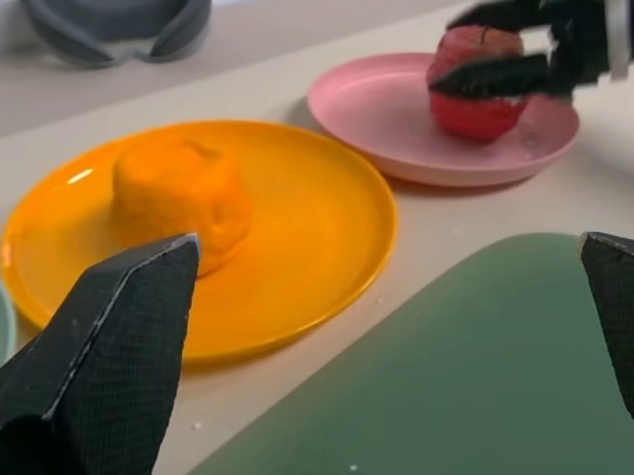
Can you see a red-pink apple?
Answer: Yes
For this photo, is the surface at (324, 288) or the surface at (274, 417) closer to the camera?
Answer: surface at (274, 417)
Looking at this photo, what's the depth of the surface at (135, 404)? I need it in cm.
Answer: 7
